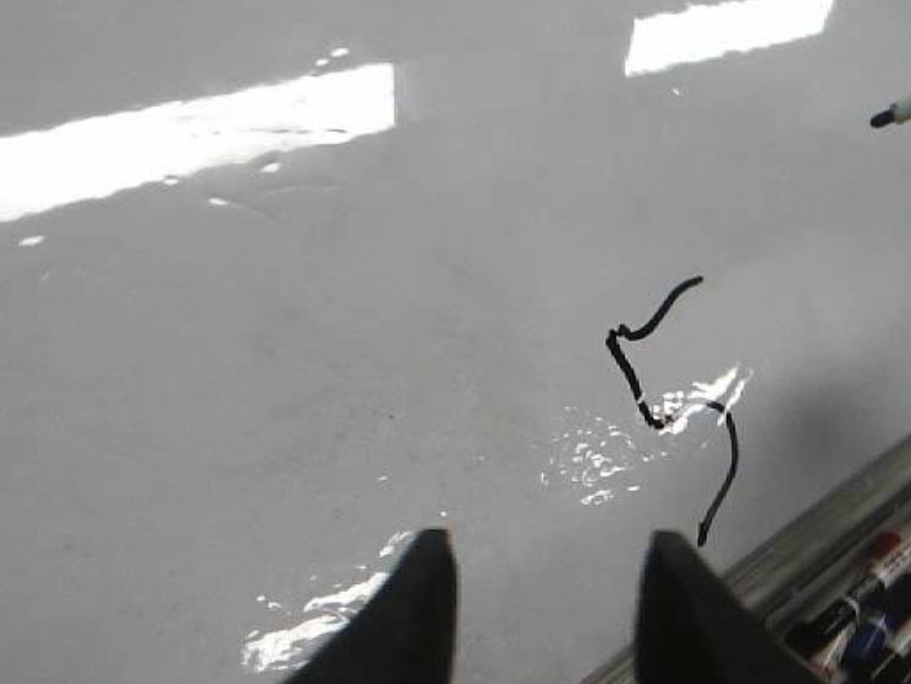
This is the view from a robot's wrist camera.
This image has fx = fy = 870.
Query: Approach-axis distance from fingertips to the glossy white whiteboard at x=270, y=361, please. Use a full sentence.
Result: The approach-axis offset between the TCP and the glossy white whiteboard is 0.159 meters.
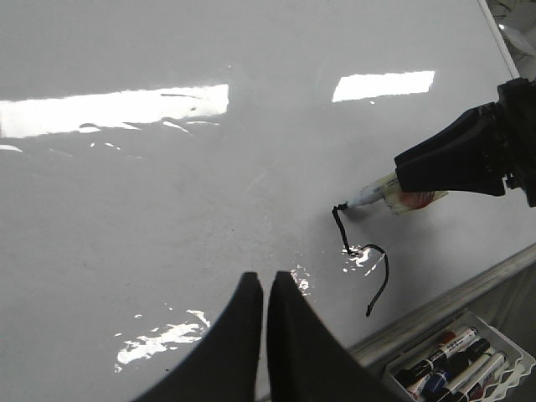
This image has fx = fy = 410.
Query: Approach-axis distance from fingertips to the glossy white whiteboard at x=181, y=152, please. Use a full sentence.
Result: The approach-axis offset between the TCP and the glossy white whiteboard is 0.183 meters.
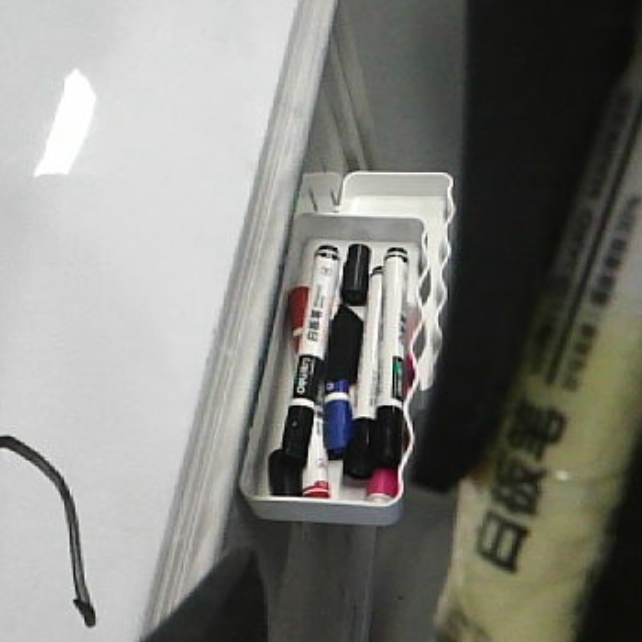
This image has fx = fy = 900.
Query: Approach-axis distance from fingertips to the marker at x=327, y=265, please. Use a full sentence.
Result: The approach-axis offset between the TCP and the marker at x=327, y=265 is 0.430 meters.
